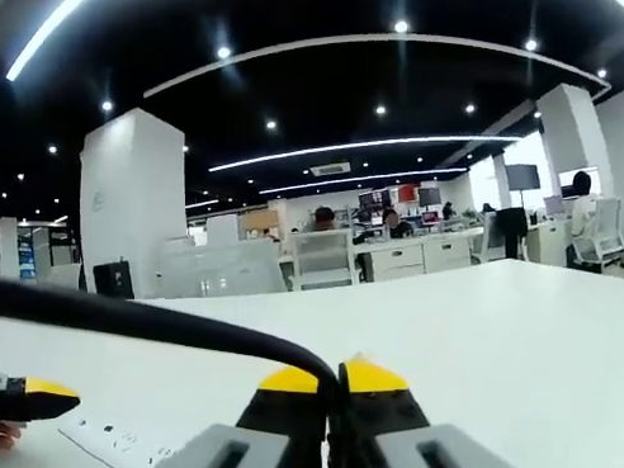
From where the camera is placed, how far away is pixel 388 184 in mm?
4762

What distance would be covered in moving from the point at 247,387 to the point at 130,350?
26.0 cm

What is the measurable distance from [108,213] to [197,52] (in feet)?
6.249

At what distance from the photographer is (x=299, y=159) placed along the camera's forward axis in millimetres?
4630

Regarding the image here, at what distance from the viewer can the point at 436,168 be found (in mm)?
4487

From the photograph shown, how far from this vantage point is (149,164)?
2.451 metres

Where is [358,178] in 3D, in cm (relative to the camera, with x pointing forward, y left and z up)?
(461.2, -80.9, 98.3)

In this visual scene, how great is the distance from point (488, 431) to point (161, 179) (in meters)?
3.244

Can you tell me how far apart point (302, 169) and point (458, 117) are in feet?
9.845

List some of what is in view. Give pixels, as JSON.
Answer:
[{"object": "thick round black cable", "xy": [112, 313]}]

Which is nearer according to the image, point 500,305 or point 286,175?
point 500,305

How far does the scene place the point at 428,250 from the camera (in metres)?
1.967

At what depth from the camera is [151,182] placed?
2.508 meters

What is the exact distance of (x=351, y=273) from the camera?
1979 millimetres

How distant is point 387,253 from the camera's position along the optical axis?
6.585 ft

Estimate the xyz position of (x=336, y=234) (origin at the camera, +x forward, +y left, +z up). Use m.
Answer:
(1.959, -0.180, -0.001)

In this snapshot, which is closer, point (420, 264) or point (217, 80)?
point (420, 264)

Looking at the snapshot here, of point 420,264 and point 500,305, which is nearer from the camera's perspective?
point 500,305
